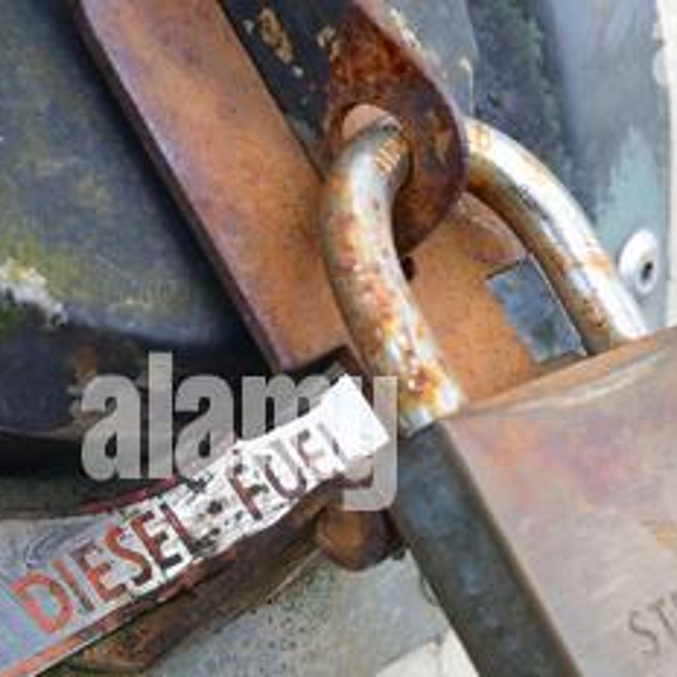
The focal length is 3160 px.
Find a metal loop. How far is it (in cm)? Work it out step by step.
Position in the image: (392, 293)
Opposite edges: (322, 246), (617, 272)
Span in pixels = √((617 - 322)² + (272 - 246)²) = 296 px
Physical span ≈ 3.3 cm
Depth = focal length · physical span / span in pixels = 3160 · 3.3 / 296 = 35.2 cm
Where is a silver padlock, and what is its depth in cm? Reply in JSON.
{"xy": [587, 494], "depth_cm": 34.7}
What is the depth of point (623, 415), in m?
0.35
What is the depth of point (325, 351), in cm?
36.6
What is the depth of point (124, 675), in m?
0.41
